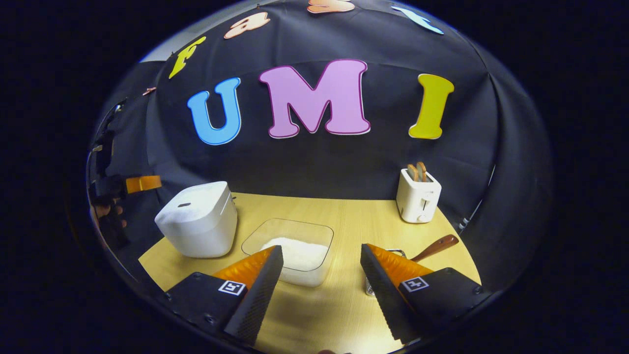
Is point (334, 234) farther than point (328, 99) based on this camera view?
Yes

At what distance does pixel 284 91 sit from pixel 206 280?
0.56 meters

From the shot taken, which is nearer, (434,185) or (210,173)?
(434,185)

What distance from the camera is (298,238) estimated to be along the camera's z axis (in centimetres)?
43.5

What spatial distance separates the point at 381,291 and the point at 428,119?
63.0cm

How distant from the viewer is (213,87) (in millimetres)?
419

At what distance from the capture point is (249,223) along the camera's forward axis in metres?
0.57

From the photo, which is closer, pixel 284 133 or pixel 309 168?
pixel 284 133

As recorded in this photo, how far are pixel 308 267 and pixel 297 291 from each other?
79 millimetres

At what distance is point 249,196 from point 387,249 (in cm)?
68.7

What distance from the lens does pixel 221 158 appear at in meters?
0.64

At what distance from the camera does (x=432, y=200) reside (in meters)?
0.43

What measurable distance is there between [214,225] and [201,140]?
507 millimetres

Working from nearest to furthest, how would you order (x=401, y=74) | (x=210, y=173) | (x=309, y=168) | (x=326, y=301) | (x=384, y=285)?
(x=384, y=285) → (x=326, y=301) → (x=401, y=74) → (x=309, y=168) → (x=210, y=173)

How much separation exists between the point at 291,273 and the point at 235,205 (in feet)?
1.83

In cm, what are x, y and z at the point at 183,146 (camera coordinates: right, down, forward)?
(-70.3, -21.6, 59.4)

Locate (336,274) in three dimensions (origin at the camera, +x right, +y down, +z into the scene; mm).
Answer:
(54, 271, 342)

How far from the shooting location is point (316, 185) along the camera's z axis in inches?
26.48

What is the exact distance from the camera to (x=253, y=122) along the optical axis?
0.53m

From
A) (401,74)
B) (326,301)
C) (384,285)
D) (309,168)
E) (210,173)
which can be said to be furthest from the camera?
(210,173)

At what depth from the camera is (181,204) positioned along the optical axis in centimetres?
34.7

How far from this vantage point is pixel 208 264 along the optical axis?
34.8 cm

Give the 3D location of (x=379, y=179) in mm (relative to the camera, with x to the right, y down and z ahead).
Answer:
(262, -11, 613)
